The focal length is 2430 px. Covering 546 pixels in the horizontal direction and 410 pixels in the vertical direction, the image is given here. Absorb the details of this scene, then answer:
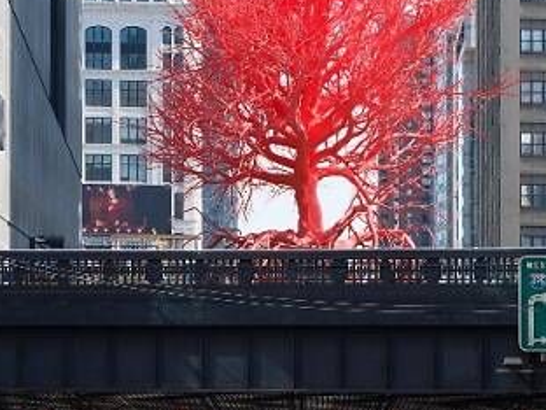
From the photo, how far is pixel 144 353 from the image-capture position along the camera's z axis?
209 feet

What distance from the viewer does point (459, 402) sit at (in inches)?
2795

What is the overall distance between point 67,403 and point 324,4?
598 inches

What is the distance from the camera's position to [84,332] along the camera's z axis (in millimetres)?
63926

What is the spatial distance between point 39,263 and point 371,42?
18.0 m

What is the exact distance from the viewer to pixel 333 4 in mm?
77955

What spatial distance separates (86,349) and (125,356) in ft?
3.37

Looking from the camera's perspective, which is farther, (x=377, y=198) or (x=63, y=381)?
(x=377, y=198)

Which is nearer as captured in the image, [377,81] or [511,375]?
[511,375]

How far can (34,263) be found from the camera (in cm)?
6458

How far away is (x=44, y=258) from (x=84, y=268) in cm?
114

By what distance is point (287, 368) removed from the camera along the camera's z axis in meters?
63.8

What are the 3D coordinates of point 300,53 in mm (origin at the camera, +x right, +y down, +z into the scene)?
(860, -4791, 77059)

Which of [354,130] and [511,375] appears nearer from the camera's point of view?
[511,375]

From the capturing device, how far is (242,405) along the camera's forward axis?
249ft

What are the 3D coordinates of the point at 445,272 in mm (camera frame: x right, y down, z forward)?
(4529, 1770, 63793)

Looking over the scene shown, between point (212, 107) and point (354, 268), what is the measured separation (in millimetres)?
17175

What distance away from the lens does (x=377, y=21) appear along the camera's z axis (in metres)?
78.5

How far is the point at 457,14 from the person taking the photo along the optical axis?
79.5 meters

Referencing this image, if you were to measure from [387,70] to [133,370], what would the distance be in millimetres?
17640

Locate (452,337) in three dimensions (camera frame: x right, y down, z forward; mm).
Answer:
(4706, 3466, 63659)
